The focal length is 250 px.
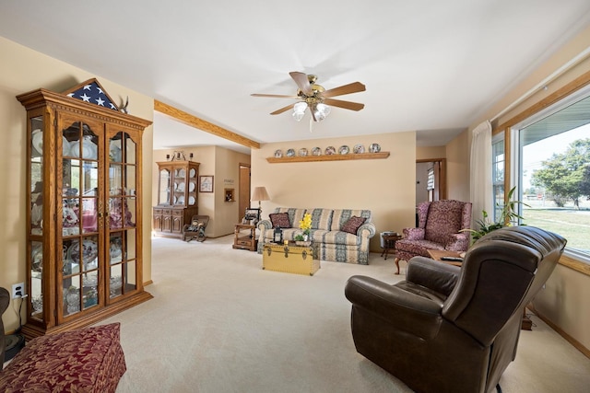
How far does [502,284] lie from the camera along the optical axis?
3.44ft

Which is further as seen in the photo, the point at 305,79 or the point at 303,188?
the point at 303,188

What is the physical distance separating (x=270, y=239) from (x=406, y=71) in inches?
138

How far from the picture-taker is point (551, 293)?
2275mm

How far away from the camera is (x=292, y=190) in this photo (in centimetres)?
578

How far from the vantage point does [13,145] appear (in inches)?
80.0

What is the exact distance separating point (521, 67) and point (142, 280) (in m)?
4.53

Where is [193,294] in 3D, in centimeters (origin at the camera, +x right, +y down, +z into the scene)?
(-119, 114, 289)

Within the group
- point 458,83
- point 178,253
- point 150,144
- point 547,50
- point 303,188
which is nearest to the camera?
point 547,50

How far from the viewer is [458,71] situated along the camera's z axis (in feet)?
8.03

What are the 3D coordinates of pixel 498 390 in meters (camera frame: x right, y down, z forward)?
(1.22, 1.17, 1.48)

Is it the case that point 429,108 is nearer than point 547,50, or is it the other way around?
point 547,50

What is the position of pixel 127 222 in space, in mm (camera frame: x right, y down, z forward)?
(-1812, 280, 2672)

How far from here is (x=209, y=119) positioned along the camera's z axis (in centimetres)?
411

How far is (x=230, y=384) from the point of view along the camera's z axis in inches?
60.5

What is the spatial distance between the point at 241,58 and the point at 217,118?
200 centimetres

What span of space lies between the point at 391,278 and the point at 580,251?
6.27ft

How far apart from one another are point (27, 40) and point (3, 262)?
1.81m

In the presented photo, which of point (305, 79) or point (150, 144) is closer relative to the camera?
point (305, 79)

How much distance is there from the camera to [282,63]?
7.48ft

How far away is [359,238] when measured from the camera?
4.27 meters

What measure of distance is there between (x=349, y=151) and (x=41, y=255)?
4.84 m

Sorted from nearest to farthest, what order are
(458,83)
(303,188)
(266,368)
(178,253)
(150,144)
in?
1. (266,368)
2. (458,83)
3. (150,144)
4. (178,253)
5. (303,188)
